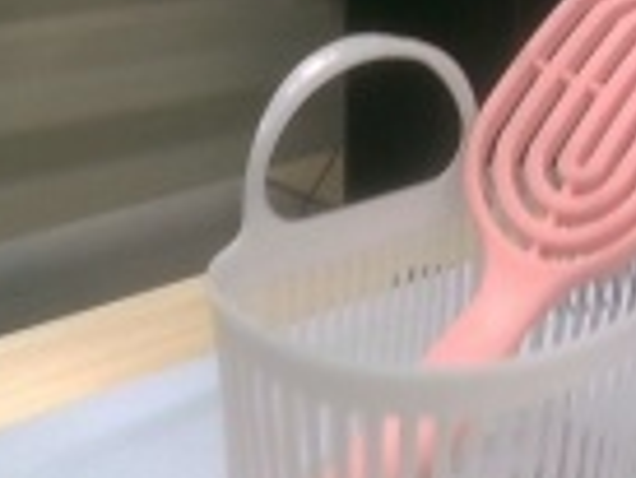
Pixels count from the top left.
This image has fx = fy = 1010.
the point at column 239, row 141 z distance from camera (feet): 5.6
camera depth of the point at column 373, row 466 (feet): 0.7
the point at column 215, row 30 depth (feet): 5.3
